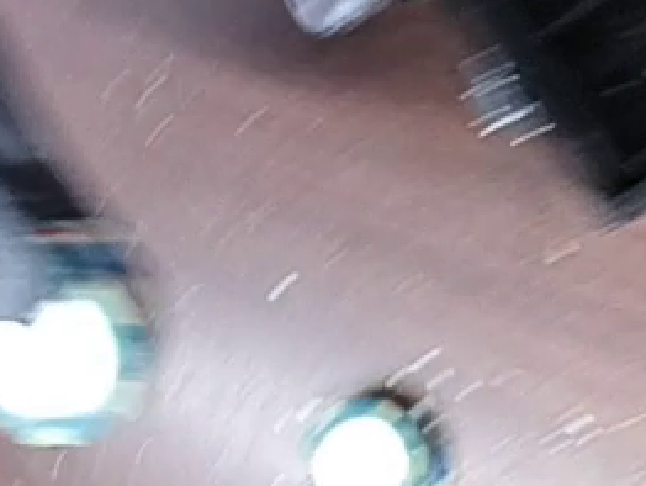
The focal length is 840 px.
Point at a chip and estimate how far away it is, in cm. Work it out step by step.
Location: (368, 457)
Endpoints: (306, 456), (447, 456)
Size in the image = 447 − 306 = 141 px
Actual size ≈ 4.4 cm
Depth = focal length × actual size / size in the image = 840 × 4.4 / 141 = 26.2 cm
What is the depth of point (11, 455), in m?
0.318
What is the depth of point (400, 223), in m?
0.263
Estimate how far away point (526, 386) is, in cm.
24.6
